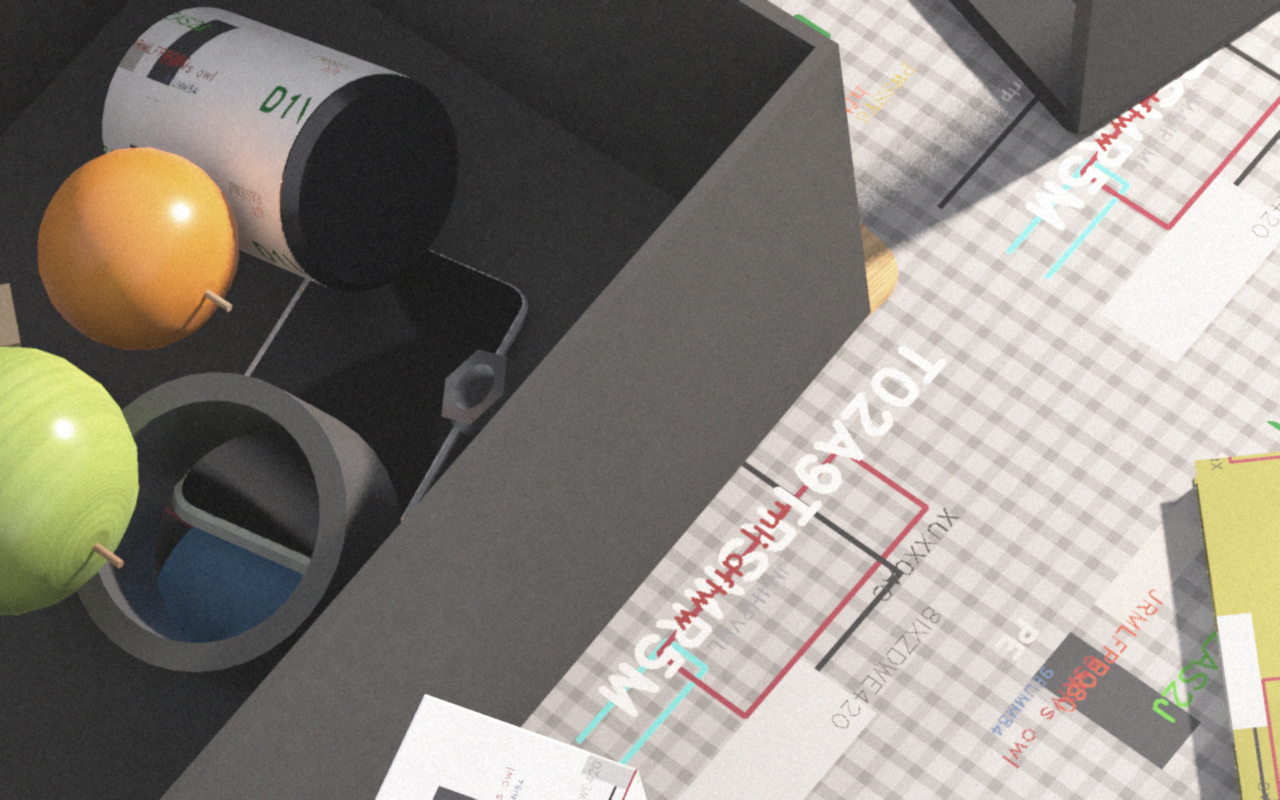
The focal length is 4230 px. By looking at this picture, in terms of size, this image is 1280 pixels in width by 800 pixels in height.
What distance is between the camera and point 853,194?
1366 mm

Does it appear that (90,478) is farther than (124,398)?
No

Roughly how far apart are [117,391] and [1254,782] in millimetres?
411

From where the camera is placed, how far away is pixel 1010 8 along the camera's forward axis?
147.5 centimetres

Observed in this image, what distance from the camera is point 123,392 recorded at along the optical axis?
1451 millimetres

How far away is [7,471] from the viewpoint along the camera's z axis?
123.9 centimetres

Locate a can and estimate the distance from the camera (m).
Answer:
(293, 143), 1.364 m

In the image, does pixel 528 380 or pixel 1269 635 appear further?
pixel 1269 635

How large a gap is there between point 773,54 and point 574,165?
0.175 metres

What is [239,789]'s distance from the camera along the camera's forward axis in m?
1.224

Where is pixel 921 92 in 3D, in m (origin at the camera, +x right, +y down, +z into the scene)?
(0.098, -0.107, 1.477)

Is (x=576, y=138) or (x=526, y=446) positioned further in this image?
(x=576, y=138)

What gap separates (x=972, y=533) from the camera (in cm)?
139.6

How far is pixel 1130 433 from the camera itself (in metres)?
1.407

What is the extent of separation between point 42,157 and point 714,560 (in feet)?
0.955

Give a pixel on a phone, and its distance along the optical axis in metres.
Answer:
(362,385), 1.401 metres

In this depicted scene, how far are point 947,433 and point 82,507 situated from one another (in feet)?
1.030

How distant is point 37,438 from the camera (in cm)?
124.4

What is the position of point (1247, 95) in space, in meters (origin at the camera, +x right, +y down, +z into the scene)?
(0.210, -0.105, 1.462)
